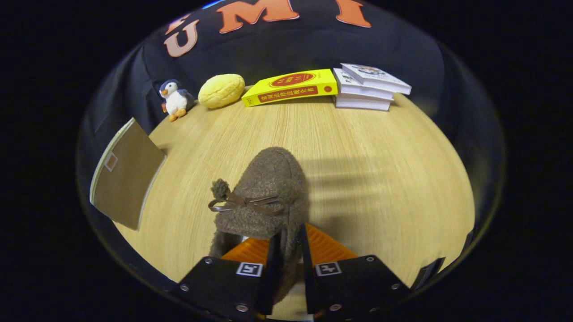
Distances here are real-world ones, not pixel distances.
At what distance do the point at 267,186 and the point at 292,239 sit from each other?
0.198 feet

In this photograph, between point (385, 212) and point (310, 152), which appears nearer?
point (385, 212)

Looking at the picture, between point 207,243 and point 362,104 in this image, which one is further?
point 362,104

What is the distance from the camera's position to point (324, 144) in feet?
0.812

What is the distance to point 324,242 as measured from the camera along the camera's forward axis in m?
0.102

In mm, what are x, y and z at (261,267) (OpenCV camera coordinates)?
(-17, 66, 63)

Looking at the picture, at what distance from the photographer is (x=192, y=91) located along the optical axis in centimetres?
63.8

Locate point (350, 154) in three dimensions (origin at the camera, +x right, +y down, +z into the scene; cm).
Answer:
(9.8, -2.4, 22.6)

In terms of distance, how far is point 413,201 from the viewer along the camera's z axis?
0.510 feet

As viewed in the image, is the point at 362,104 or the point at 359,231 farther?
the point at 362,104

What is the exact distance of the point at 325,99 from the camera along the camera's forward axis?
348 mm

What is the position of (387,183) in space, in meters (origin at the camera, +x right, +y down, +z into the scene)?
(0.143, 0.028, 0.183)

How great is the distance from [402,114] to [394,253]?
367mm

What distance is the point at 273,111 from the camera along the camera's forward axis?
0.342 m

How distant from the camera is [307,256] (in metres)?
0.084

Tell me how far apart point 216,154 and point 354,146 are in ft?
0.871

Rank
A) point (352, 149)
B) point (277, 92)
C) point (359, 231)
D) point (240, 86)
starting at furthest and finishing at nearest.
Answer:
point (240, 86) > point (277, 92) > point (352, 149) > point (359, 231)

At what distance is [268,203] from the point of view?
4.91 inches

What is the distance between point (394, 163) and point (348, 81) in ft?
0.835

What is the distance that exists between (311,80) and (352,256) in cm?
39.7

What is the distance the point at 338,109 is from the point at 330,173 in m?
0.203

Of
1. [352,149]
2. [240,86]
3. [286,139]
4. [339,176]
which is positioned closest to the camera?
[339,176]

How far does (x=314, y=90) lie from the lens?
30.8 cm
